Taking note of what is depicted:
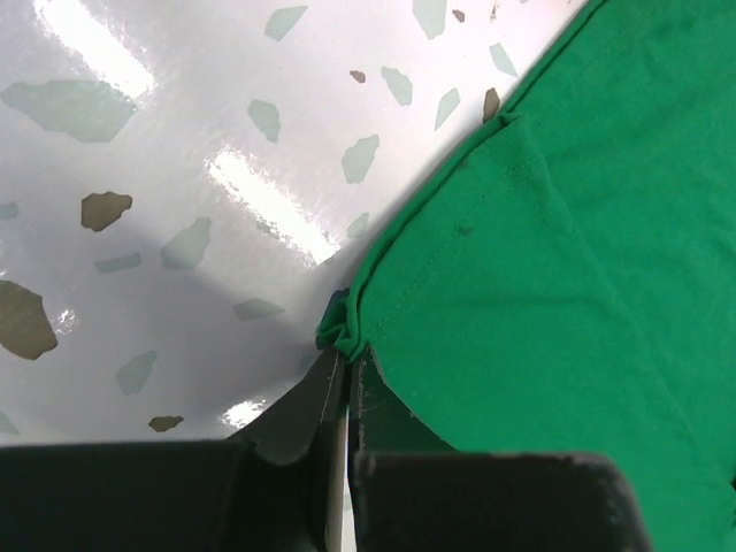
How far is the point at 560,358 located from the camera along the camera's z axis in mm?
202

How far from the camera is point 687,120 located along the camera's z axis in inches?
8.17

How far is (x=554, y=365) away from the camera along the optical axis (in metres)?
0.201

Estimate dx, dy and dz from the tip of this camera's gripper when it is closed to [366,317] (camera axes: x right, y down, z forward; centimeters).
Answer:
(0.5, -1.2, 0.0)

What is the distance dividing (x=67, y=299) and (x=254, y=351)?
0.051 m

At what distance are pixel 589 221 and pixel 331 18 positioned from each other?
0.133 meters

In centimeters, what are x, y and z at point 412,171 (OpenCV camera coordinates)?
(1.2, -3.6, 14.9)

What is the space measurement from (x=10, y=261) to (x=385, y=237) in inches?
3.90

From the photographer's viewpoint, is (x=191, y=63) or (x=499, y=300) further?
(x=499, y=300)

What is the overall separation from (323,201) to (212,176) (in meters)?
0.033

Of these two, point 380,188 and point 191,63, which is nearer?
point 191,63

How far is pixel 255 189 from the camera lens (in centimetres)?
12.6

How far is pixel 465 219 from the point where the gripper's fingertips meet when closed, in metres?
0.061

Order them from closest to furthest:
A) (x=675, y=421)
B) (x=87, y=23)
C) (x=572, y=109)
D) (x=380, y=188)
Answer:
(x=87, y=23), (x=380, y=188), (x=572, y=109), (x=675, y=421)

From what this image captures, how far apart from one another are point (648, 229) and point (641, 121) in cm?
5.2

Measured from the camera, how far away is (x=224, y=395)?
13.6 cm

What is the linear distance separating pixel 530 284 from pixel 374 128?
9.0cm

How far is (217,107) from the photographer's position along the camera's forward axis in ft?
0.382

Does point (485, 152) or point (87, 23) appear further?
point (485, 152)

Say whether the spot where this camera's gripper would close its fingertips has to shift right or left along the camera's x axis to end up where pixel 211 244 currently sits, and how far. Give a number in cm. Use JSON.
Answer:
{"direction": "left", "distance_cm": 3.7}

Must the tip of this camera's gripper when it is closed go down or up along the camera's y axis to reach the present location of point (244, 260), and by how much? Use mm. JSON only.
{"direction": "up", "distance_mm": 30}

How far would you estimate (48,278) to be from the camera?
108 millimetres

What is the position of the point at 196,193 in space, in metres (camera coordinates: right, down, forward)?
(-0.048, -0.023, 0.119)

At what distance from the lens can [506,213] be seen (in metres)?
0.166

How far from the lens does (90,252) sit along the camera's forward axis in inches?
4.36

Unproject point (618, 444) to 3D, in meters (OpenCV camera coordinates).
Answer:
(0.135, 0.092, 0.247)

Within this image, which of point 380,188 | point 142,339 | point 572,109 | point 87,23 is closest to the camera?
point 87,23
